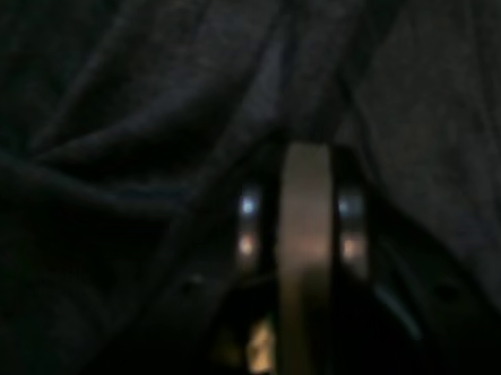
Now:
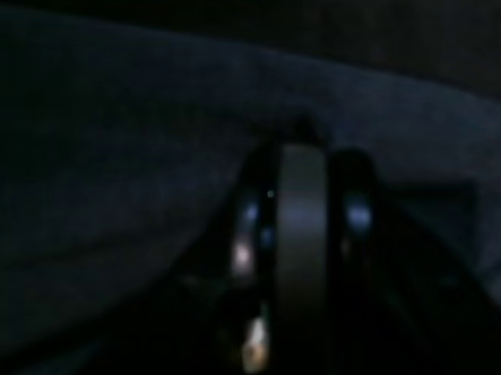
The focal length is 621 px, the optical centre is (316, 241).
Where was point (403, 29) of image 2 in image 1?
out of view
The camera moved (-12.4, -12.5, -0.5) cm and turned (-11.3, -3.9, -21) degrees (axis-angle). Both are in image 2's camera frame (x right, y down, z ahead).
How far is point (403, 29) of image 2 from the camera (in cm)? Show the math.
Same point in image 1: out of view, so can't triangulate
Depth ≈ 16.2 cm
